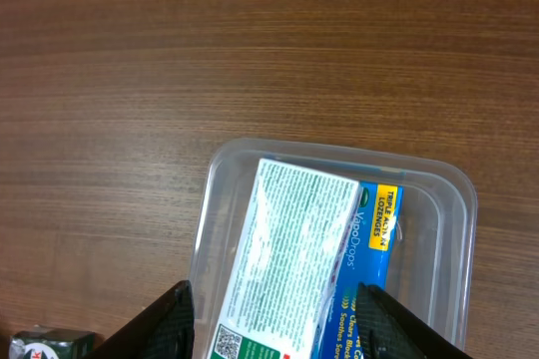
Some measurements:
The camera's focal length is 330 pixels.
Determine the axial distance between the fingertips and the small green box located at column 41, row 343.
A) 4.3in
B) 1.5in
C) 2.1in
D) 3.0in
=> A
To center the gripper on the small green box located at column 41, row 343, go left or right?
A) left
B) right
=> A
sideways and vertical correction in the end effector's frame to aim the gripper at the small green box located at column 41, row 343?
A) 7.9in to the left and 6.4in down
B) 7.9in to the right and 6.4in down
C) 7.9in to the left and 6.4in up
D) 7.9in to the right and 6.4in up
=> A
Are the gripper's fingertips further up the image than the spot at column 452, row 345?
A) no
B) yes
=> B
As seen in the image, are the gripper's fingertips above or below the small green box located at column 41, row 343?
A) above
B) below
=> A
